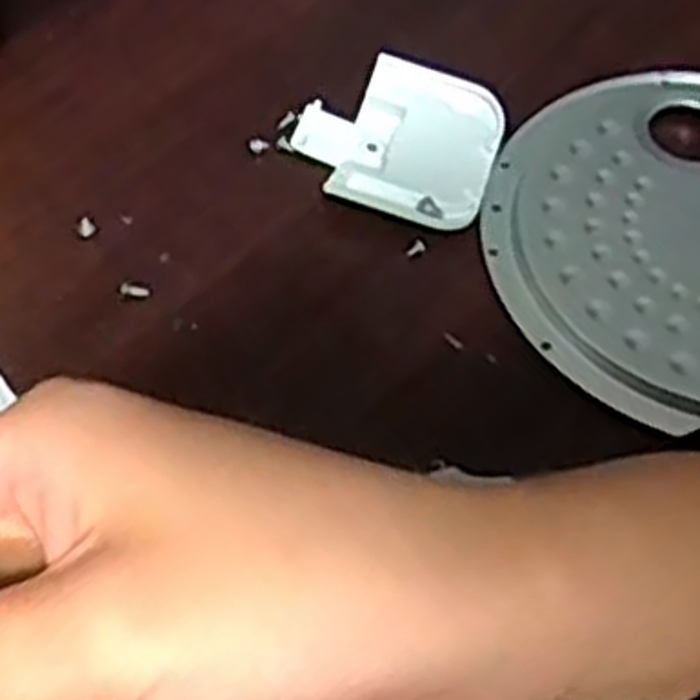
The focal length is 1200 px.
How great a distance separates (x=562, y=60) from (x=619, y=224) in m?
0.151

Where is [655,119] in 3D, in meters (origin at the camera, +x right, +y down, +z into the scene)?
(0.131, -0.099, 0.510)

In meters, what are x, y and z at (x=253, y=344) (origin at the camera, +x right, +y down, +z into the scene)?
(-0.035, -0.002, 0.439)

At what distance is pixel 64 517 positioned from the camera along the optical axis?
0.660ft

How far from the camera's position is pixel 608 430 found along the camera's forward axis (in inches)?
16.44

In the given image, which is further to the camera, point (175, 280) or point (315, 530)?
point (175, 280)

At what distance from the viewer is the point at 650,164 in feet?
1.583

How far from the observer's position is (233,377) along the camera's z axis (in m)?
0.431

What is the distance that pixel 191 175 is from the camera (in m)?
0.479

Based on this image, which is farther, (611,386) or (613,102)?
(613,102)

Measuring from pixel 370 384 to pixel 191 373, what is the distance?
0.064 m

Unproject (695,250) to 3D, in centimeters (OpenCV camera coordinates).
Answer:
(13.0, -3.8, 45.4)

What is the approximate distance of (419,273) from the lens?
17.87 inches

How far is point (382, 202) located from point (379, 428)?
0.093 meters

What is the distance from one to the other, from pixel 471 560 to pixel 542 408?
0.226 metres

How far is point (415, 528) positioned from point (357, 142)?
0.308 m

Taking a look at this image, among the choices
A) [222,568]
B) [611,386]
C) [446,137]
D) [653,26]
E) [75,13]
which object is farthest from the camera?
[653,26]

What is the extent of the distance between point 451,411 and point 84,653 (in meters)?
0.253

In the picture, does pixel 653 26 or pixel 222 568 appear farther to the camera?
pixel 653 26

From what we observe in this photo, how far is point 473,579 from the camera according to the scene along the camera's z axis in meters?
0.203

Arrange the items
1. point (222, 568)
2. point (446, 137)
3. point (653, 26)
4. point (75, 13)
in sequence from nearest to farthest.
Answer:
point (222, 568)
point (446, 137)
point (75, 13)
point (653, 26)

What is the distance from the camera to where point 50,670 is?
0.614ft

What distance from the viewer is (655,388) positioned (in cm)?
42.4
